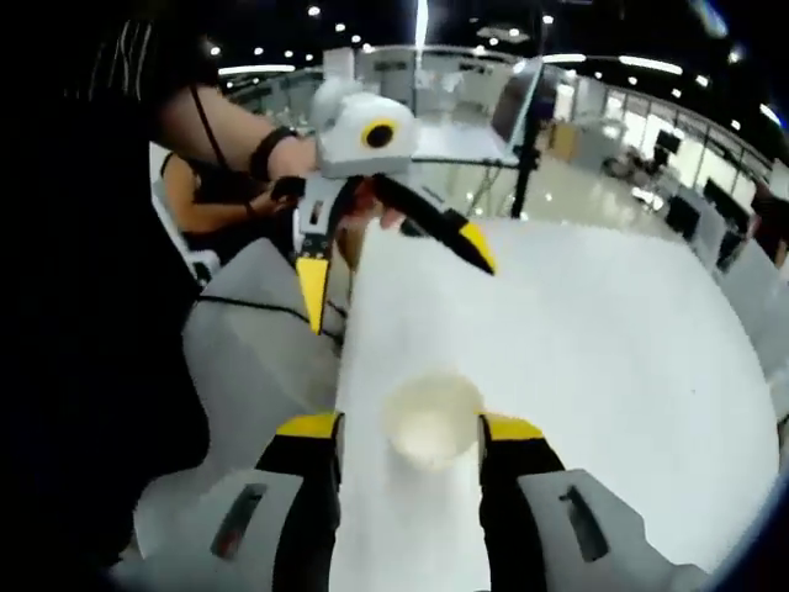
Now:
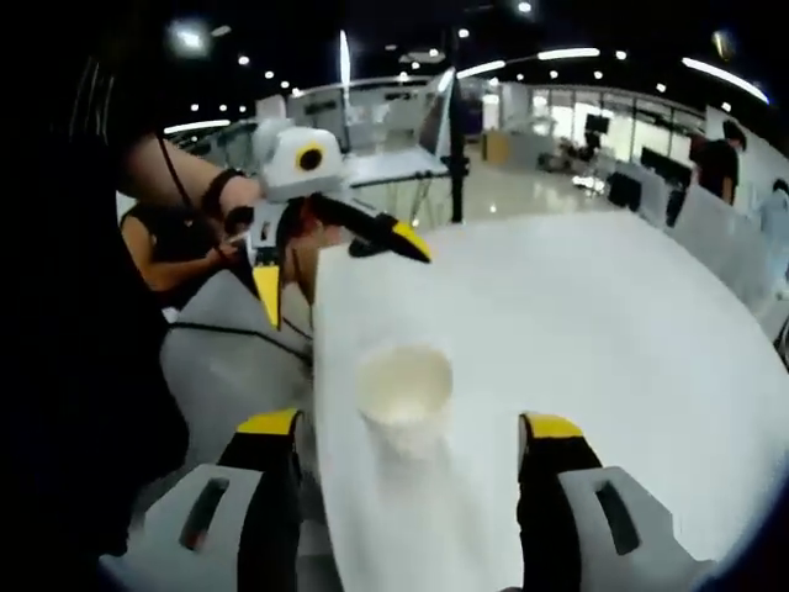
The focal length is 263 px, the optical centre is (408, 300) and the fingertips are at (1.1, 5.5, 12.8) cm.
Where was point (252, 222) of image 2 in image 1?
[302, 196]
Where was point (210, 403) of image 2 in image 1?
[232, 384]
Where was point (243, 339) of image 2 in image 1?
[274, 316]
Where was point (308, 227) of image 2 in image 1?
[363, 204]
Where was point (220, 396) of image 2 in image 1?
[243, 376]
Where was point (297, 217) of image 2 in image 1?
[352, 193]
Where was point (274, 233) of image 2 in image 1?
[326, 217]
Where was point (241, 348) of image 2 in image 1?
[271, 325]
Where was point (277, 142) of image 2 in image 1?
[341, 111]
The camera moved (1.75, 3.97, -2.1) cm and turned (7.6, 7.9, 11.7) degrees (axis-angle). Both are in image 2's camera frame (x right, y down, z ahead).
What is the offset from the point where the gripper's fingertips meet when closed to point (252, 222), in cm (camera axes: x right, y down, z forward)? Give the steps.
Same point in image 1: (302, 196)
Lens distortion: too large to triangulate
Depth by eye ~ 21.2 cm
Right of the camera ~ -15.0 cm
Down from the camera ~ -7.5 cm
From the fingertips = (right, down, depth) - fingertips = (-15.0, -7.5, 21.2) - (1.1, 5.5, 12.8) = (-16.1, -13.0, 8.4) cm
Between the fingers? no
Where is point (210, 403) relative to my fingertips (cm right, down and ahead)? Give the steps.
Same point in image 1: (232, 384)
Lens distortion: large, but it mostly cancels out here
With the camera's turn undone = (232, 384) rotated by (-7.6, -7.9, -11.7) degrees = (189, 482)
Disparity in y = 482 - 403 = 79 px
Pixels from centre = 482 - 300 = 182 px
Depth = (focal length * move down - pixels from centre * move ahead) / disparity = (263 * 3.97 - 182 * (-2.1)) / 79 = (1044.11 - (-382.2)) / 79 = 1426.31 / 79 = 18.1 cm
Right of the camera ~ -18.7 cm
Down from the camera ~ 9.8 cm
From the fingertips = (right, down, depth) - fingertips = (-18.7, 9.8, 18.1) - (1.1, 5.5, 12.8) = (-19.8, 4.3, 5.3) cm
Between the fingers? no
